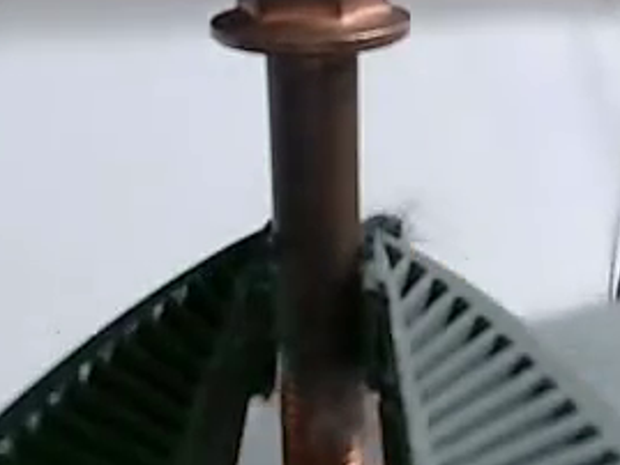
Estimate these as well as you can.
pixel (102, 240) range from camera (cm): 52.9
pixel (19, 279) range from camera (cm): 50.8
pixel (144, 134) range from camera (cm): 52.7
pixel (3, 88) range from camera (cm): 48.0
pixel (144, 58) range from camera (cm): 51.7
